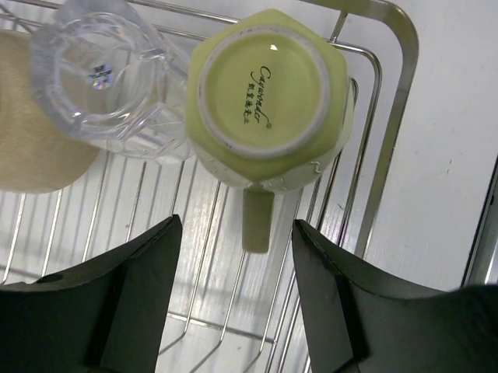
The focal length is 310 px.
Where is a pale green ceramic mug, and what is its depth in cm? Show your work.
Position in the image: (268, 113)
Endpoints: (230, 27), (308, 183)
Size in pixels = sqrt((308 - 230)**2 + (183 - 27)**2) = 174 px
Physical size ~ 6.6 cm
Distance = focal length * physical size / size in pixels = 310 * 6.6 / 174 = 11.8 cm
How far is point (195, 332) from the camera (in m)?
0.263
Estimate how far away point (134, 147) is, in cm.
15.1
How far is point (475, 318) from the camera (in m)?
0.035
